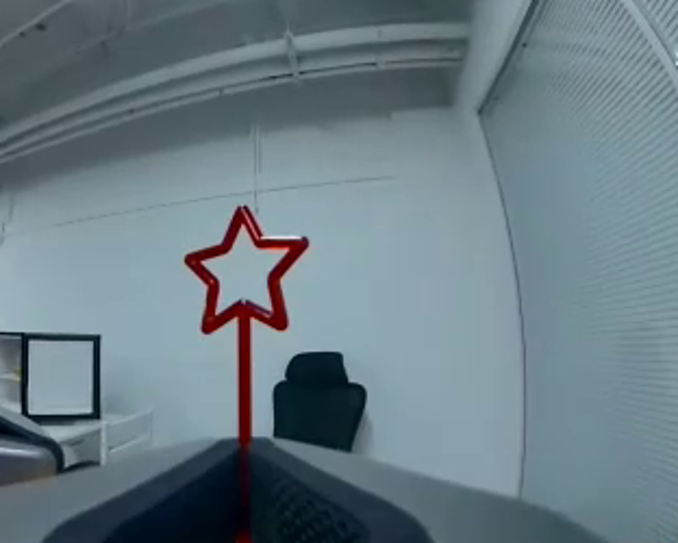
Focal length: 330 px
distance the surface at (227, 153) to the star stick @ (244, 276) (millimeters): 898
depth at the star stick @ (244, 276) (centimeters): 193.8
